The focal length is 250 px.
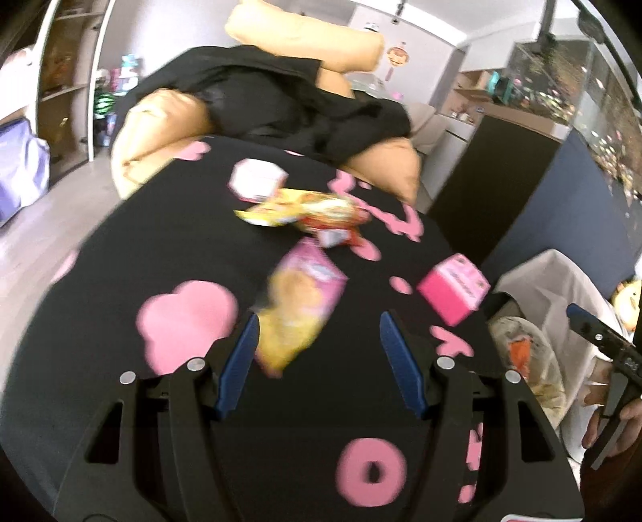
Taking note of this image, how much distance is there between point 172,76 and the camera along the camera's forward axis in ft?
1.236

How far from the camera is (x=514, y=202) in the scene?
1.445ft

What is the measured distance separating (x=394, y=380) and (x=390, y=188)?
0.445 m

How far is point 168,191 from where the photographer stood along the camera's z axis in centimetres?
24.7

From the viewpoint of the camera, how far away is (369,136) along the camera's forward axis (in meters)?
0.512

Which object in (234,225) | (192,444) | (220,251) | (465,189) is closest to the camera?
(192,444)

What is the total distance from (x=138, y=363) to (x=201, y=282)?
0.087 m

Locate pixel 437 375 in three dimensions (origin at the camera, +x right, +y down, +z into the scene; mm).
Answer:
(40, 40, 68)

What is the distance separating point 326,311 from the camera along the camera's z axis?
0.726 feet

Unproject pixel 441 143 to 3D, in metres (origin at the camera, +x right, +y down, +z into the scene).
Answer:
(1.461, -1.339, 2.422)

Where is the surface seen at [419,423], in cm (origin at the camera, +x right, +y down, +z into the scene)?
(8.9, 14.6, 16.6)

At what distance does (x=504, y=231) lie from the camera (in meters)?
0.459

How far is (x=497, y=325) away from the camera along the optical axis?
1.135 ft

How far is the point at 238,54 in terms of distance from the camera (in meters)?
0.429

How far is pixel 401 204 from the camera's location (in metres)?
0.518

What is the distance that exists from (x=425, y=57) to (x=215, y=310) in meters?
4.727

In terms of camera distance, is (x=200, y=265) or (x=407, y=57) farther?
(x=407, y=57)

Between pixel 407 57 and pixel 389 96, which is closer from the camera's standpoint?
pixel 389 96

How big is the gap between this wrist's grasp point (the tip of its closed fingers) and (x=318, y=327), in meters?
0.080

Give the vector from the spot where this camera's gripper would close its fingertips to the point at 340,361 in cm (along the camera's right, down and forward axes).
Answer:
(1.8, 5.2, 5.8)

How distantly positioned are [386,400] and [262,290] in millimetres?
143

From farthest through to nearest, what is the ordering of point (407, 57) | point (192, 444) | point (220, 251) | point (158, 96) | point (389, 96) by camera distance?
point (407, 57), point (389, 96), point (158, 96), point (220, 251), point (192, 444)

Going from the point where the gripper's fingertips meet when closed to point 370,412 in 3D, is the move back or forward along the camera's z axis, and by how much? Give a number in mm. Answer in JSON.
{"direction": "forward", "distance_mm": 32}

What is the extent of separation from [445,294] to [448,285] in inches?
0.51

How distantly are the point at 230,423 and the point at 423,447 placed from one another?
157 millimetres

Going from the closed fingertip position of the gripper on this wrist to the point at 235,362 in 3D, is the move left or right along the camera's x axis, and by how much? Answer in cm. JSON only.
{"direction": "left", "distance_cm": 3.0}

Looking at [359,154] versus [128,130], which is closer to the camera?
[128,130]
